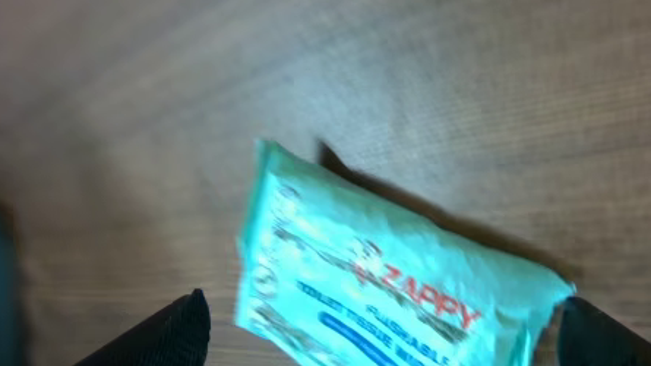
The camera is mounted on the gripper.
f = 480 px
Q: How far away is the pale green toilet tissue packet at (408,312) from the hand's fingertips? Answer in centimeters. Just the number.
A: 5.3
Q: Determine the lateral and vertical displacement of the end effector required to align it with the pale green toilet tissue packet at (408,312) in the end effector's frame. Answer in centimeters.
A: right 0.8, down 3.5
